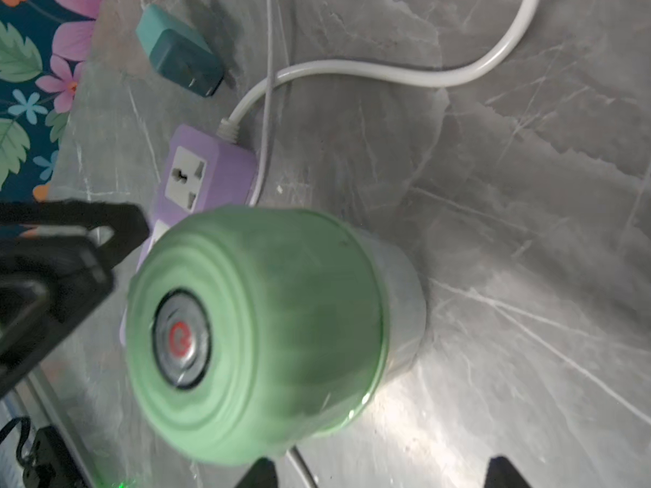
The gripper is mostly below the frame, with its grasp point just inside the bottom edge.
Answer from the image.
<question>What left-right shift would put the TCP in line with the plug at pixel 181,57?</question>
<answer>left by 130 mm</answer>
<question>My fingers vs the purple power strip at pixel 210,170: how far apart, left to right?</question>
<answer>left by 103 mm</answer>
<question>teleop check: sideways distance from claw to the green grinder?</question>
<answer>left by 31 mm</answer>
